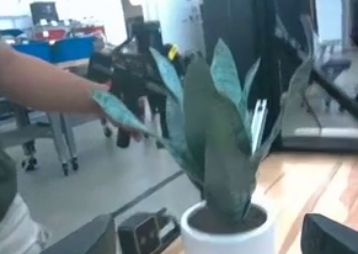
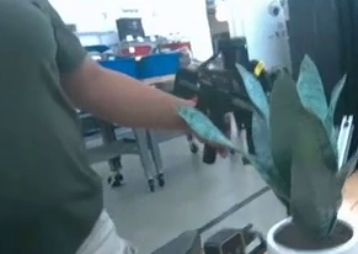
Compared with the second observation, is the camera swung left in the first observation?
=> no
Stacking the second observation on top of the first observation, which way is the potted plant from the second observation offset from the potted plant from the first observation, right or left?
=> right
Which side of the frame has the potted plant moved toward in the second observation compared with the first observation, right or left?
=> right
